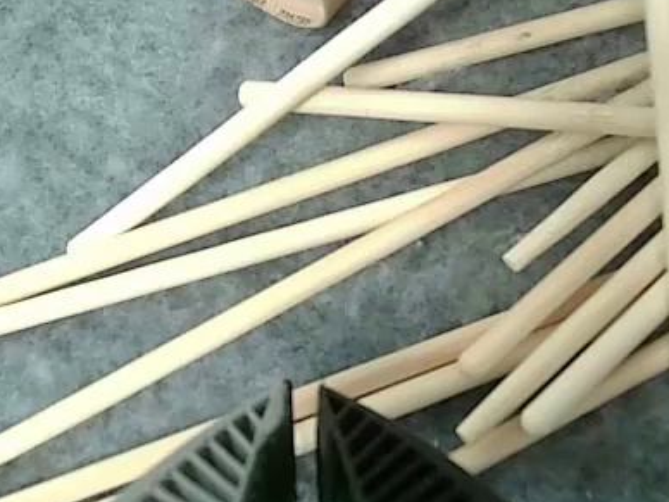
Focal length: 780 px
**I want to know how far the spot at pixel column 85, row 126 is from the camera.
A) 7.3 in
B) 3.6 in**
A

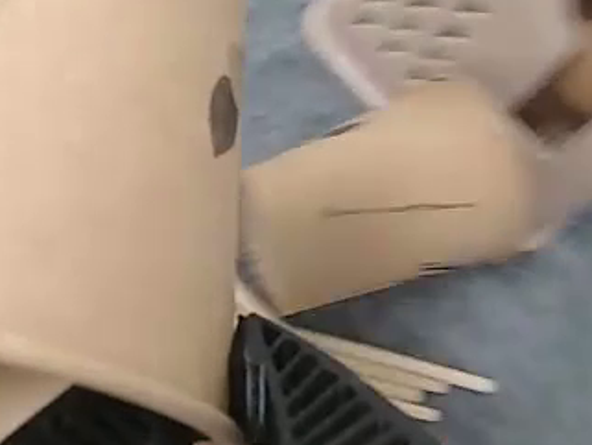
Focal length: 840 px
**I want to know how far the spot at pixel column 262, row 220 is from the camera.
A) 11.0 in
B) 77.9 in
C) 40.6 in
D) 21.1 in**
A

